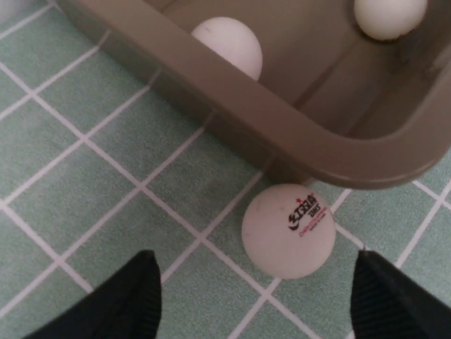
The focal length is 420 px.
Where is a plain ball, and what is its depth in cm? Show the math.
Position in the image: (224, 34)
Endpoints: (205, 20), (262, 61)
Apparent size = sqrt((262 - 205)^2 + (61 - 20)^2) = 70 px
Actual size: about 3.5 cm
Distance = focal length * actual size / apparent size = 420 * 3.5 / 70 = 21.0 cm
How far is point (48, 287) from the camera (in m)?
0.186
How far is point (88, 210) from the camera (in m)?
0.204
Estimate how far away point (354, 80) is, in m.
0.252
